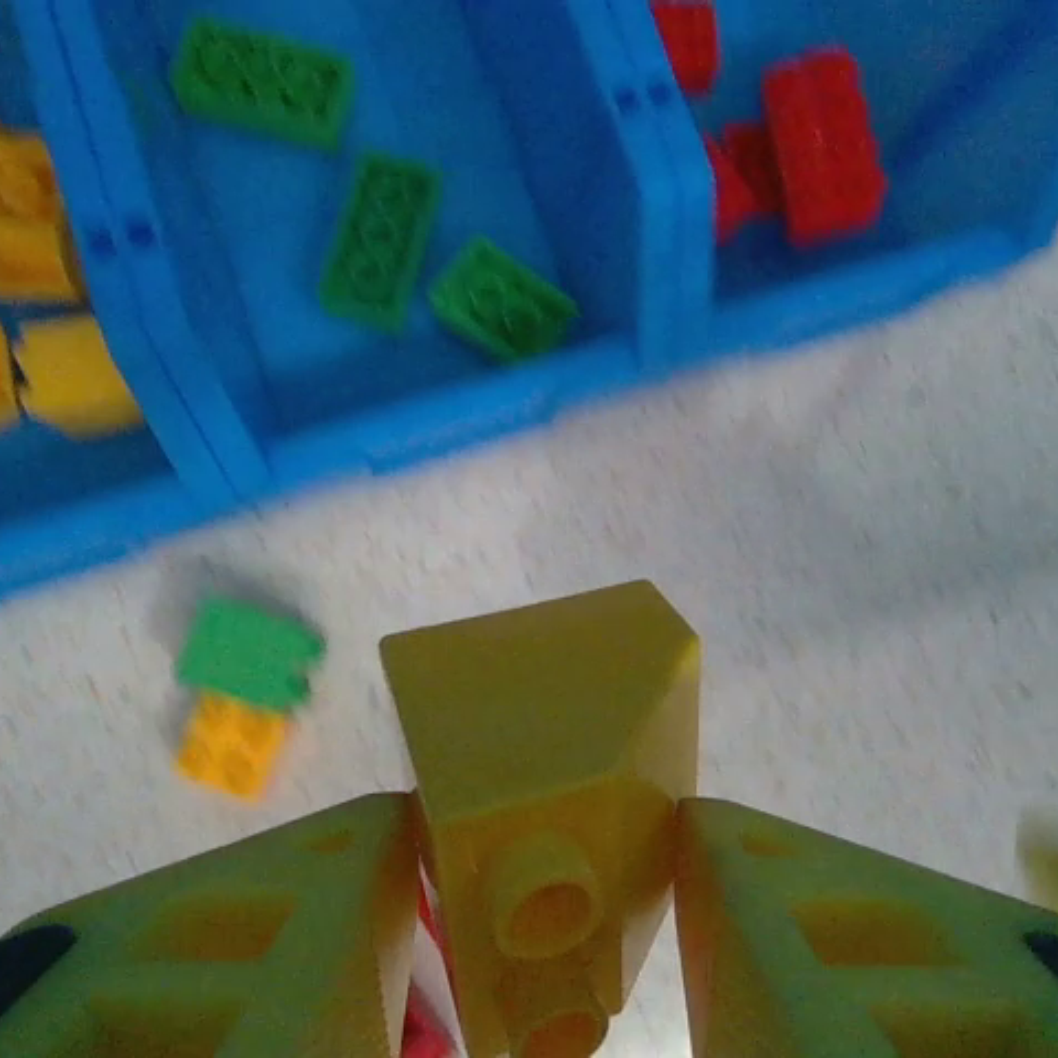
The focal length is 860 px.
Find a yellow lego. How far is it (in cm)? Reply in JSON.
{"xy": [543, 748], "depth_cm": 8.0}
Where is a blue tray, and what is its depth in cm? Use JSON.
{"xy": [463, 419], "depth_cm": 28.6}
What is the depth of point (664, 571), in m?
0.34
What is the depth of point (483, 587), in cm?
33.5
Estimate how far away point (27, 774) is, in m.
0.31
